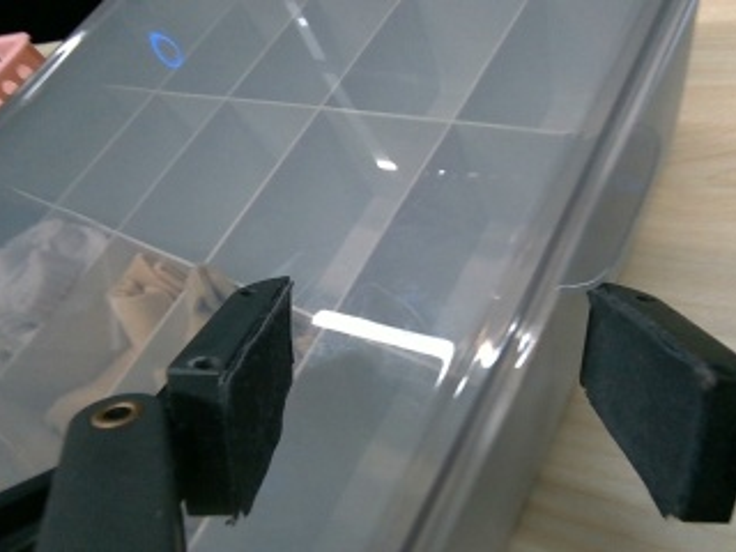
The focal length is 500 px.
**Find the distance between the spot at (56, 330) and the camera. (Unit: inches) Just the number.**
7.5

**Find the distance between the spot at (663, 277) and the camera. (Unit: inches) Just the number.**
6.9

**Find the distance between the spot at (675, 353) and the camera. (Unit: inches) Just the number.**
2.9

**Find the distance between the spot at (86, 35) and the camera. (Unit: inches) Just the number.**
11.4

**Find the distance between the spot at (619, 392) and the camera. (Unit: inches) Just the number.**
3.5

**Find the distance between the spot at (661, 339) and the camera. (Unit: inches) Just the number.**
3.0

